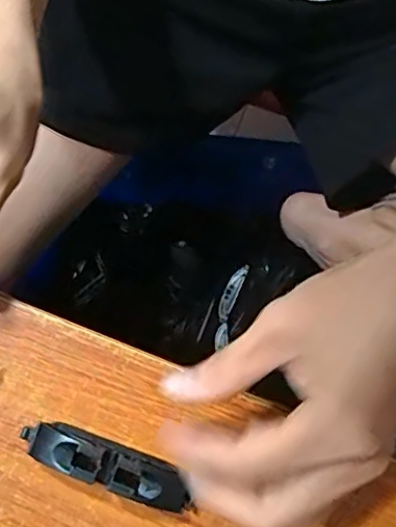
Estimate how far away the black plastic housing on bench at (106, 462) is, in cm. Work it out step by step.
Edges: (20, 435), (192, 500)
Physical size ≈ 8.3 cm
Apparent size = sqrt((192 - 20)^2 + (500 - 435)^2) = 184 px
Focal length ≈ 580 px
Distance from the camera = focal length * physical size / apparent size = 580 * 8.3 / 184 = 26.2 cm
